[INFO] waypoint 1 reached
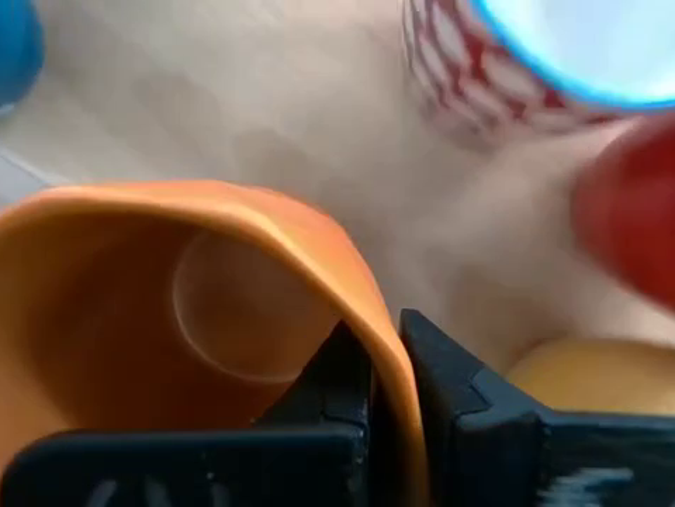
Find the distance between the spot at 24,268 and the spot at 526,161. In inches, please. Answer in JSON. {"value_in": 7.3}
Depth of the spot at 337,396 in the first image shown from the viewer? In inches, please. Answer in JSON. {"value_in": 2.6}
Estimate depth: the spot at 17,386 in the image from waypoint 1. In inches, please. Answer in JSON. {"value_in": 4.2}
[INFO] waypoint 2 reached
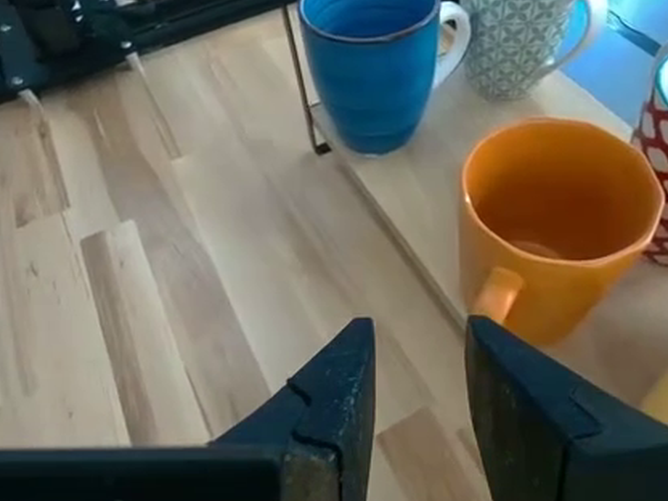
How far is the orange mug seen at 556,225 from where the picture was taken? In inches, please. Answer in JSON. {"value_in": 11.4}
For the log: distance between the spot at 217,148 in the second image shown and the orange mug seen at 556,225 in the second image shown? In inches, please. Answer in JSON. {"value_in": 11.9}
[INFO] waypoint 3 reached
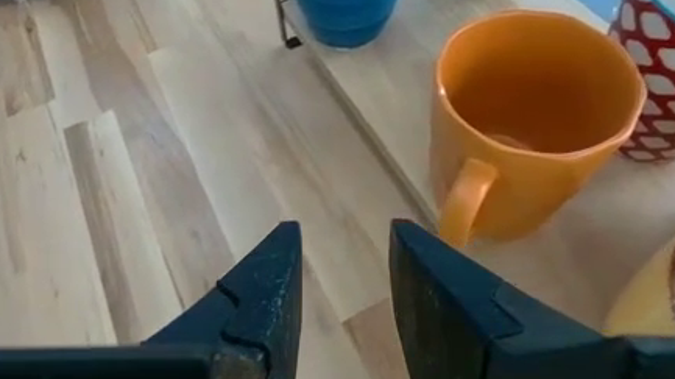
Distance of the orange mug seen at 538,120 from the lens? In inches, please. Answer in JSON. {"value_in": 11.4}
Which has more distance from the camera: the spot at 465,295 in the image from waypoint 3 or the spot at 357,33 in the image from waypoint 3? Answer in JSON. {"value": "spot at 357,33 in the image from waypoint 3"}
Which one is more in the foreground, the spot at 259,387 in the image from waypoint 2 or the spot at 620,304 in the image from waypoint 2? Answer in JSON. {"value": "spot at 620,304 in the image from waypoint 2"}
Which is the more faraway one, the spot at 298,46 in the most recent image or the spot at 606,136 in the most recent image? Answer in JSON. {"value": "spot at 298,46 in the most recent image"}
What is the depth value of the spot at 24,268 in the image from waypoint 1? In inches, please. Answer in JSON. {"value_in": 3.7}
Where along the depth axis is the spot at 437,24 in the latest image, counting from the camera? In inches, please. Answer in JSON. {"value_in": 15.0}
